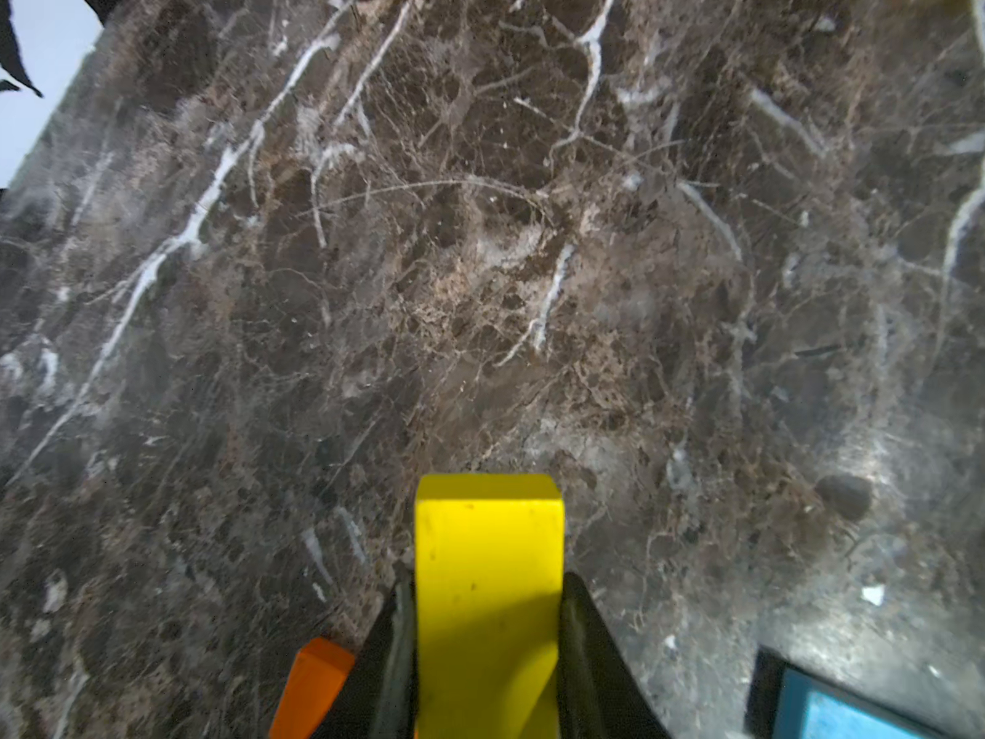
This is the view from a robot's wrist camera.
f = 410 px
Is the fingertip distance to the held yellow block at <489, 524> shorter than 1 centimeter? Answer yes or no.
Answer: no
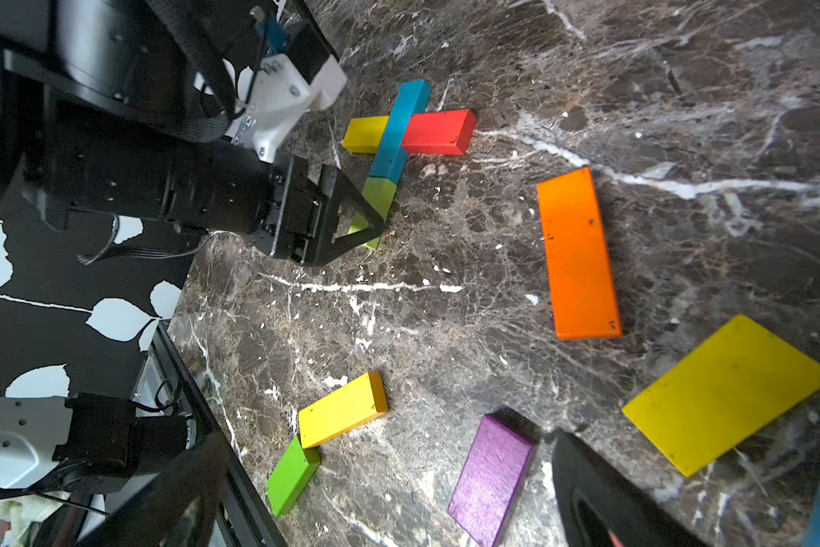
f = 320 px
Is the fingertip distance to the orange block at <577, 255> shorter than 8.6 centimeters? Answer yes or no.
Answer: no
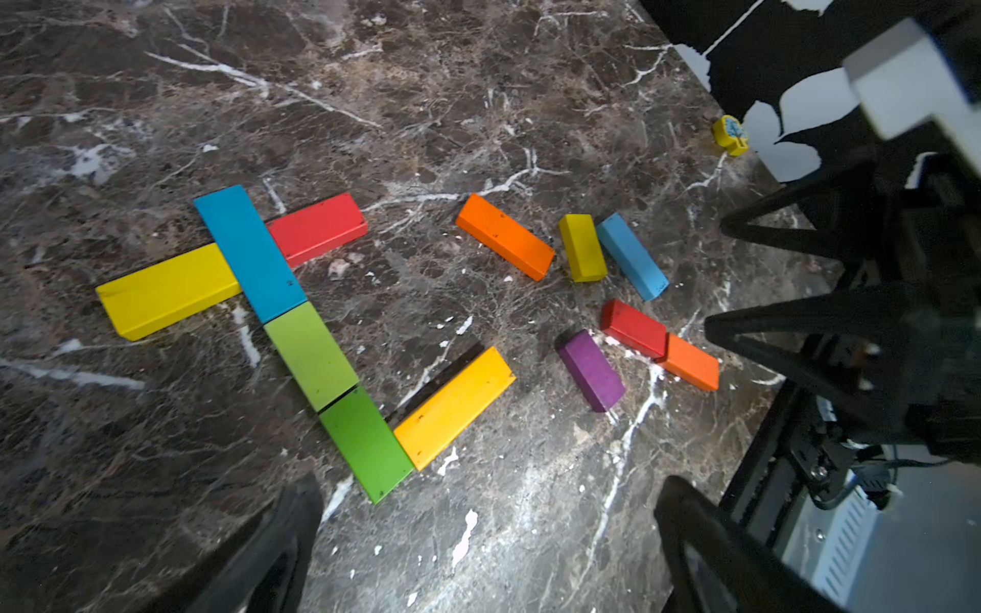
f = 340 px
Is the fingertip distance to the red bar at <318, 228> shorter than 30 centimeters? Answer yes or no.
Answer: yes
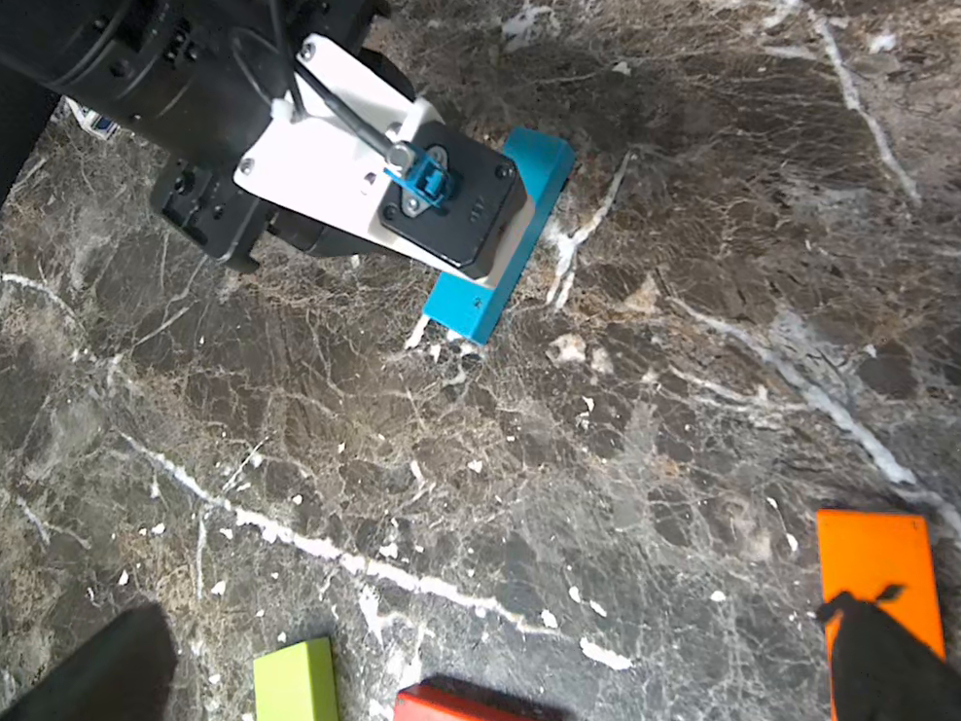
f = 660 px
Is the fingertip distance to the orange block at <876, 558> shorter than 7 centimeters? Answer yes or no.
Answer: no
